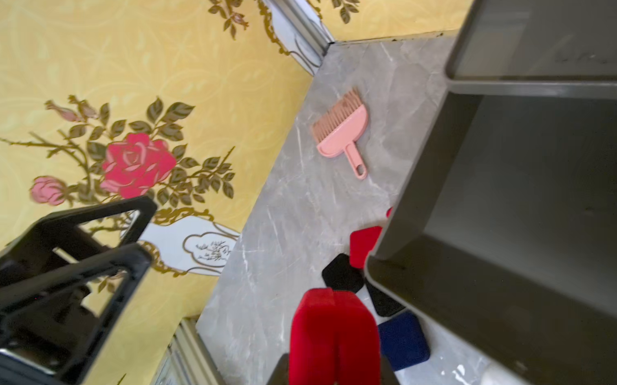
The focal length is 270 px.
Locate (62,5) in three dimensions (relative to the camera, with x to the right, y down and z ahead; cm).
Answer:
(-36.1, -25.5, 45.4)

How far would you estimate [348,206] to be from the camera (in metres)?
0.480

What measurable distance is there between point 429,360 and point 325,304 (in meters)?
0.317

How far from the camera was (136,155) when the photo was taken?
21.90 inches

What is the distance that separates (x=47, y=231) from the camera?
23.5 centimetres

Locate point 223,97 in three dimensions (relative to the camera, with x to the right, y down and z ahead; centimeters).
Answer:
(-18.3, -19.2, 63.2)

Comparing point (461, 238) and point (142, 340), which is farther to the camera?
point (142, 340)

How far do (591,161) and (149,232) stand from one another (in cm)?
68.3

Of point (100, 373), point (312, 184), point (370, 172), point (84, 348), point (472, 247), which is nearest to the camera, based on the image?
point (84, 348)

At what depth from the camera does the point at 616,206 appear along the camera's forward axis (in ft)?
0.495

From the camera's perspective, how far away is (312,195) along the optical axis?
54.7 cm

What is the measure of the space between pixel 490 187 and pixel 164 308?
71.3cm

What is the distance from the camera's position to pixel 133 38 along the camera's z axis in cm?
51.4

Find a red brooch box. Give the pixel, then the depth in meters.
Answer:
(333,348), 0.072 meters

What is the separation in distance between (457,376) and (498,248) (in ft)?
0.632

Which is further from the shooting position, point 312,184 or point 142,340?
point 142,340

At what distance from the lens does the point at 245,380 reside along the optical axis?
1.621 ft

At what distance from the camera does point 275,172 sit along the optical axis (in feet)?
2.154
